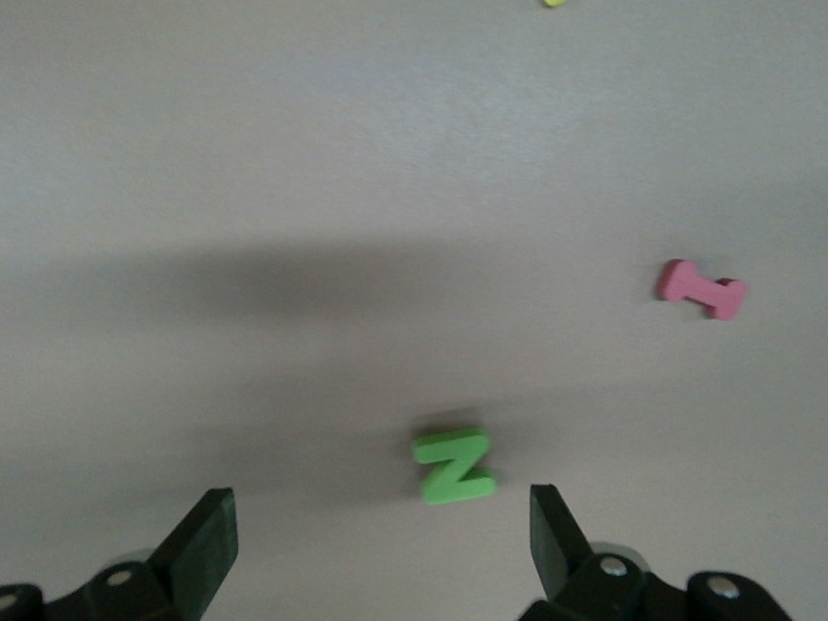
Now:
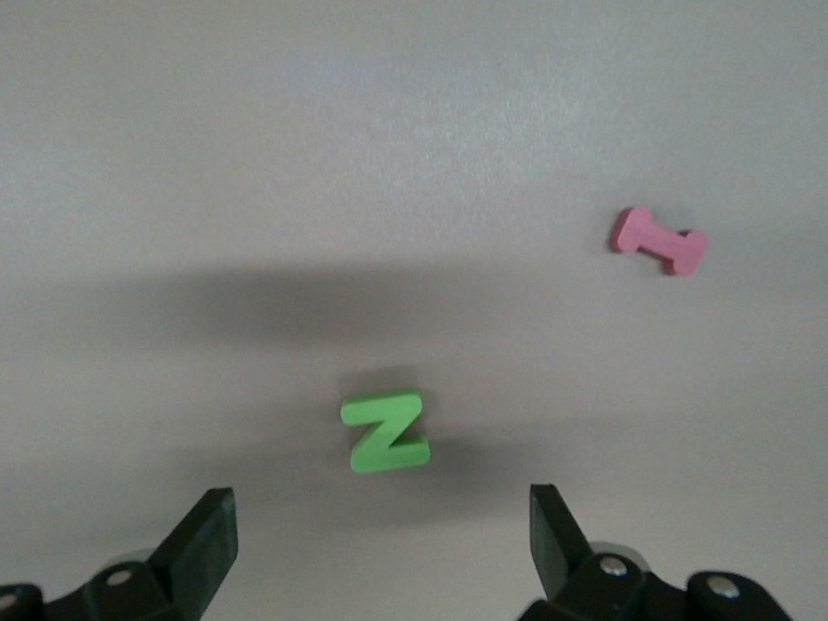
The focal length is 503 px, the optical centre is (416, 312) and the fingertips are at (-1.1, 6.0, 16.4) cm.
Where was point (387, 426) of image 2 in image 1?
[456, 463]
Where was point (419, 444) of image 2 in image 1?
[485, 478]
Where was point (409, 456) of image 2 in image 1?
[476, 488]
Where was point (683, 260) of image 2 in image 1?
[725, 307]
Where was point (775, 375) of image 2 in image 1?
[807, 403]
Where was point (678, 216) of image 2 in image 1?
[719, 265]
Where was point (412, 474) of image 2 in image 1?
[477, 503]
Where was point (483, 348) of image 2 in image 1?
[542, 390]
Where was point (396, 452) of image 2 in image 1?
[464, 485]
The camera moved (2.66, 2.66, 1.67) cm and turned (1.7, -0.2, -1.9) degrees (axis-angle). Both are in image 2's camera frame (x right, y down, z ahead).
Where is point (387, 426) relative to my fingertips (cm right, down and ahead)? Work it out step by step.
Match in image 1: (456, 463)
Lens distortion: small
With the camera's turn undone = (456, 463) rotated by (-1.7, 0.2, 1.9) degrees = (453, 481)
Disparity in x = 453 − 387 = 66 px
Pixels from centre = 453 − 416 = 37 px
Depth = (focal length × move right − pixels from centre × move ahead) / disparity = (503 × 2.66 − 37 × 1.67) / 66 = (1337.98 − 61.79) / 66 = 1276.19 / 66 = 19.3 cm
Right of the camera = (x − centre x) × depth / focal length = (387 − 416) × 19.3 / 503 = -1.1 cm
Down from the camera = (y − centre y) × depth / focal length = (426 − 312) × 19.3 / 503 = 4.4 cm
From the fingertips = (right, down, depth) − fingertips = (-1.1, 4.4, 19.3) − (-1.1, 6.0, 16.4) = (0.0, -1.6, 2.9) cm
If I closed now, would that point be between the fingertips? no
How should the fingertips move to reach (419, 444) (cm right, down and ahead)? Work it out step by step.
Match in image 1: (485, 478)
Lens distortion: small
With the camera's turn undone = (485, 478) rotated by (-1.7, 0.2, 1.9) degrees = (482, 497)
Disparity in x = 482 − 419 = 63 px
Pixels from centre = 482 − 416 = 66 px
Depth = (focal length × move right − pixels from centre × move ahead) / disparity = (503 × 2.66 − 66 × 1.67) / 63 = (1337.98 − 110.22) / 63 = 1227.76 / 63 = 19.5 cm
Right of the camera = (x − centre x) × depth / focal length = (419 − 416) × 19.5 / 503 = 0.1 cm
Down from the camera = (y − centre y) × depth / focal length = (444 − 312) × 19.5 / 503 = 5.1 cm
From the fingertips = (right, down, depth) − fingertips = (0.1, 5.1, 19.5) − (-1.1, 6.0, 16.4) = (1.2, -0.9, 3.1) cm
If I closed now, would that point be between the fingertips? no
